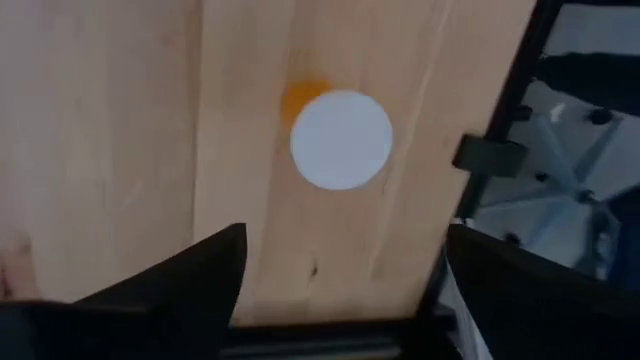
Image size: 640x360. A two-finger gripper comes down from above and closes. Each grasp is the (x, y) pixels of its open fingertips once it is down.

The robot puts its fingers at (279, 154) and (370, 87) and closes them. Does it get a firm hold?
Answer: Yes

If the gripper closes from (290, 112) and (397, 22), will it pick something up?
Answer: No

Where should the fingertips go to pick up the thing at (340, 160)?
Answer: [[281, 168], [376, 79]]

